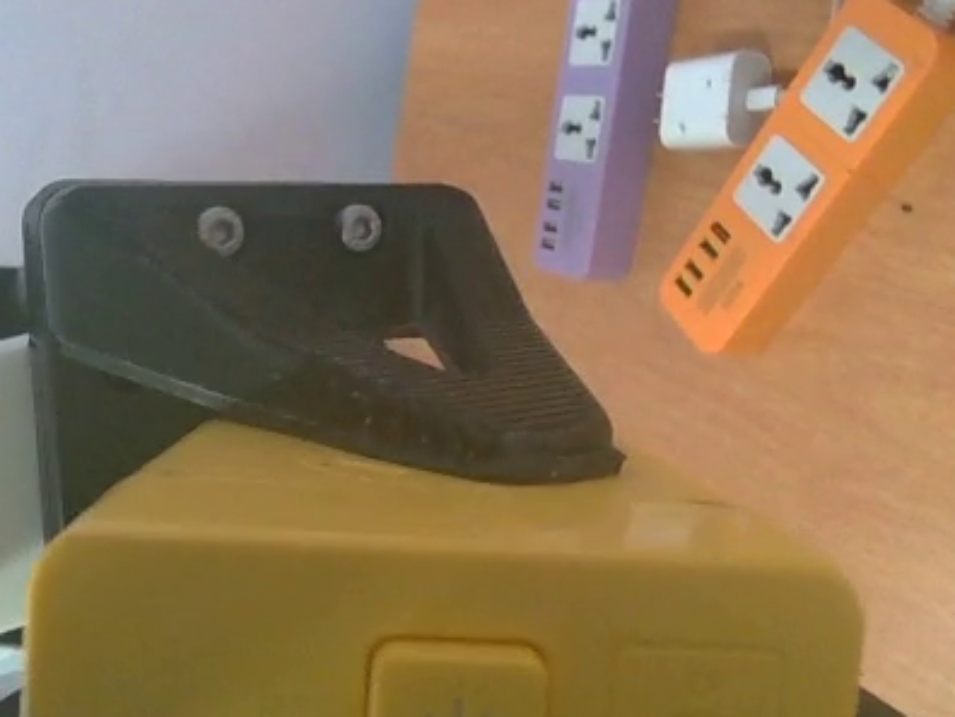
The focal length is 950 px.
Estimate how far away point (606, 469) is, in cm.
10.3
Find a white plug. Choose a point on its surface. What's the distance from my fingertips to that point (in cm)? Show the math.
Where the fingertips would meet: at (450, 715), depth ~ 9.5 cm
White plug: at (717, 97), depth ~ 42.8 cm
Ahead = object depth - fingertip depth = 42.8 - 9.5 = 33.3 cm
Right of the fingertips ~ 12.3 cm
Down from the fingertips ~ -16.1 cm
Total distance = sqrt(ahead**2 + right**2 + down**2) = sqrt(33.3**2 + 12.3**2 + (-16.1)**2) = 39.0 cm
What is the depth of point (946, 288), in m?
0.368
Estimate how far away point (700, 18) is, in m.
0.470
